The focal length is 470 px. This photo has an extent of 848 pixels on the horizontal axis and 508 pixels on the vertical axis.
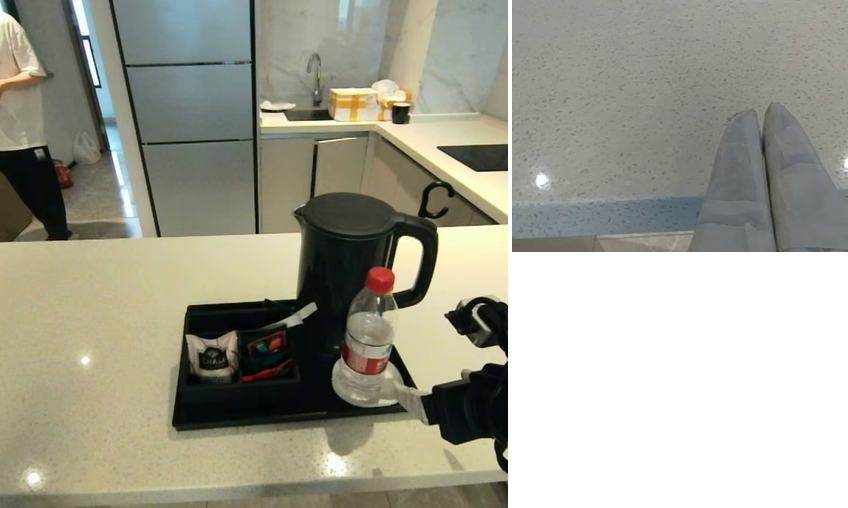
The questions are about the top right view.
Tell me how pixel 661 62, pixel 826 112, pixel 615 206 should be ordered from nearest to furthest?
pixel 615 206 → pixel 826 112 → pixel 661 62

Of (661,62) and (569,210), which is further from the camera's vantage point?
(661,62)

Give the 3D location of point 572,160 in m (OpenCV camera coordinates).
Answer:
(-0.077, 0.026, 0.350)

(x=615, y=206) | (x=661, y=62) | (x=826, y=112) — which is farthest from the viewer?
(x=661, y=62)

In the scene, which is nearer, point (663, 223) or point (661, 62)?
point (663, 223)

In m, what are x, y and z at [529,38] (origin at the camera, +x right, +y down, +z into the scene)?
(-0.149, -0.087, 0.491)

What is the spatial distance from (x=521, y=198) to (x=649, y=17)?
10.10 inches

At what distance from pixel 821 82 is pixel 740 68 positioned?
7.2cm

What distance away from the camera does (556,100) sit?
0.407 metres

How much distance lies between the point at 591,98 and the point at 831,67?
0.692 ft

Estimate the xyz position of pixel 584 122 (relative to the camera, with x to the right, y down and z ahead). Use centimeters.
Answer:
(-7.4, -0.2, 38.2)

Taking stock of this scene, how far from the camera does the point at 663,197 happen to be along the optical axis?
1.033ft

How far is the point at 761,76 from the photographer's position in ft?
1.356

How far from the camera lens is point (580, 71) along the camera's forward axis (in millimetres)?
440

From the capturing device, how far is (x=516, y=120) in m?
0.392

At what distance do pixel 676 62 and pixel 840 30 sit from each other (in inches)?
6.60

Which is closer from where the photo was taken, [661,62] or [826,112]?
[826,112]

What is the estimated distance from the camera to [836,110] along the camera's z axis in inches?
14.51

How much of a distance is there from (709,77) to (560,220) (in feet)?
0.577

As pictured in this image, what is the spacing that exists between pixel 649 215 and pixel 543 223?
0.074 m

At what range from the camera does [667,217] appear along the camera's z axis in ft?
1.059

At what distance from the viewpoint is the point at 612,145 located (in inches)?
14.16

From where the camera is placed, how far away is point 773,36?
1.522 ft
